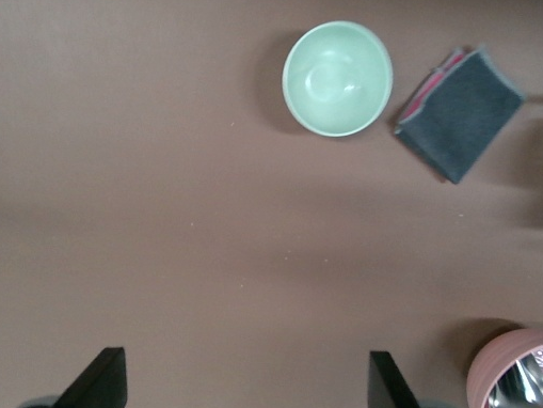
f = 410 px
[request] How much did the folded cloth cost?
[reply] Can't tell from the photo.
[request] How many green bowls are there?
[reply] There is one green bowl.
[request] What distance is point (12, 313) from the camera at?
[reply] 20.9 inches.
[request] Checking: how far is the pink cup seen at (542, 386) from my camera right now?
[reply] 22.5 inches.
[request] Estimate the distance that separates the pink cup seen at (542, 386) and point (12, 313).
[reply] 28.8 inches.
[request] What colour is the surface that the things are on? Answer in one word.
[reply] Brown
